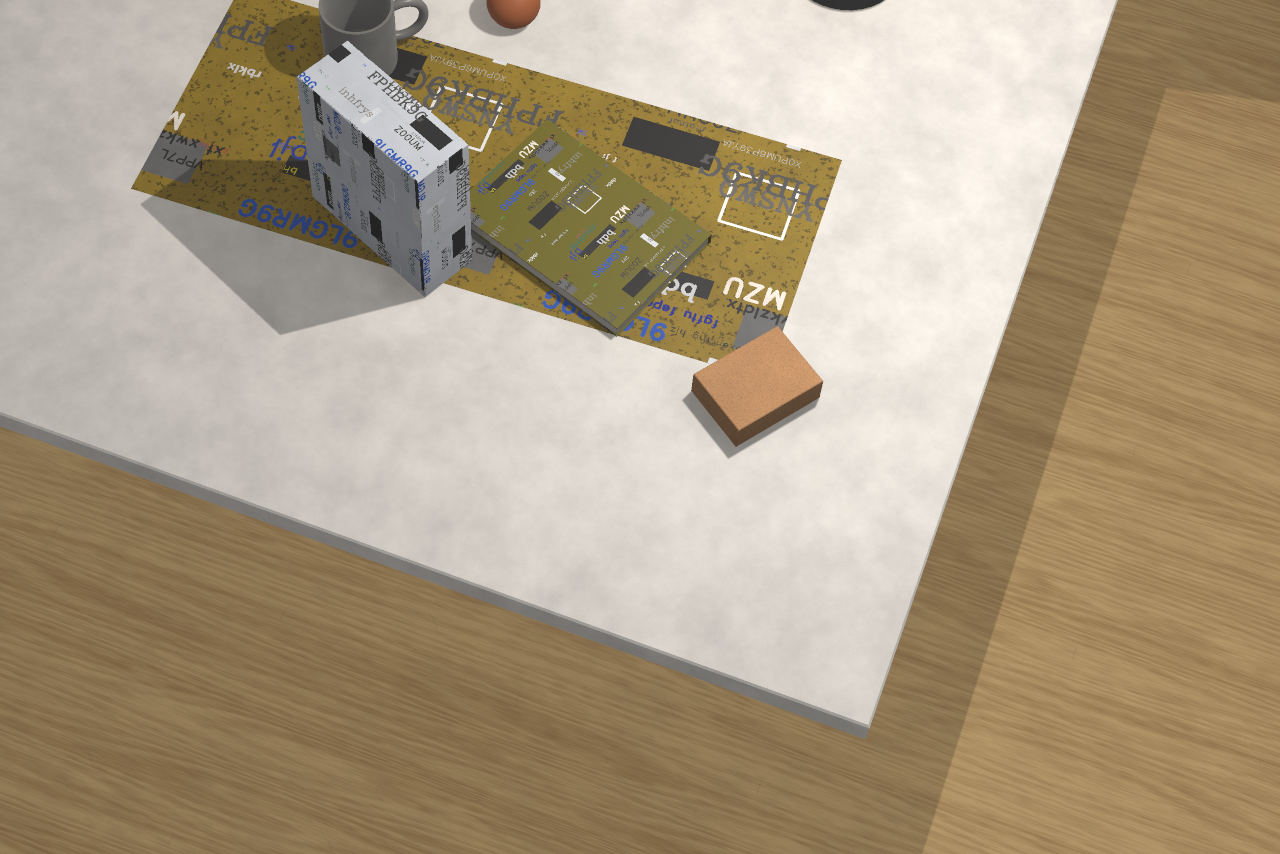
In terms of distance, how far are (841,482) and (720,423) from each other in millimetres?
127

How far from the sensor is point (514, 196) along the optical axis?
220.6 centimetres

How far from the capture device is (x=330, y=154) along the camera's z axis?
2106mm

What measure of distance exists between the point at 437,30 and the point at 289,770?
959mm

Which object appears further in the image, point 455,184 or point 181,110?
point 181,110

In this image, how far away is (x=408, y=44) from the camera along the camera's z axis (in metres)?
2.313

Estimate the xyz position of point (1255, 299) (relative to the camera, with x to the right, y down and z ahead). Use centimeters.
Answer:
(87.3, -18.1, 315.0)

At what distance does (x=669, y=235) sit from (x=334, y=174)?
0.332 m

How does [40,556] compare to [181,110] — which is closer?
[181,110]

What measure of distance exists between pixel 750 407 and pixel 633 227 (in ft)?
0.785

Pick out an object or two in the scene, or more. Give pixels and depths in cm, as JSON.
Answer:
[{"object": "book", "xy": [583, 227], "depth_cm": 219.2}, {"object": "mug", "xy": [368, 27], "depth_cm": 231.2}]

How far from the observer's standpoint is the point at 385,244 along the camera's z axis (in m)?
2.149

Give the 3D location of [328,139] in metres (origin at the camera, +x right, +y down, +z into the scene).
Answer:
(-0.293, -0.270, 2.086)

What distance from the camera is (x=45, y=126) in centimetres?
223.9

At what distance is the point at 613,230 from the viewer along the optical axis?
86.30 inches

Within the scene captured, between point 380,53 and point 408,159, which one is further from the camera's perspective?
point 380,53

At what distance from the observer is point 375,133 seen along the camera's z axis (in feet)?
6.623

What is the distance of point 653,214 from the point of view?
2.204 metres
